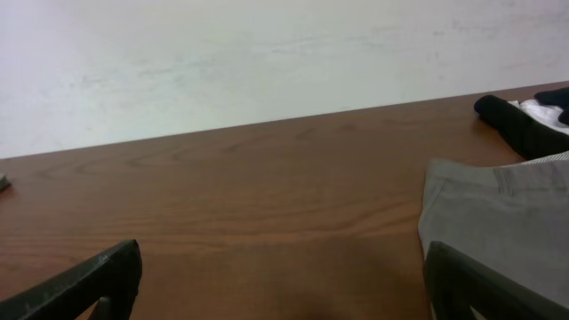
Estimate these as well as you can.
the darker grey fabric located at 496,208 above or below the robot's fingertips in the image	above
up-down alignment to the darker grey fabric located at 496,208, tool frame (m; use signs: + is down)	0.105
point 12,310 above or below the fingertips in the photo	below
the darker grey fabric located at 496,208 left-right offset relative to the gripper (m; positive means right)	0.230
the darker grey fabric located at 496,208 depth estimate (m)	0.307
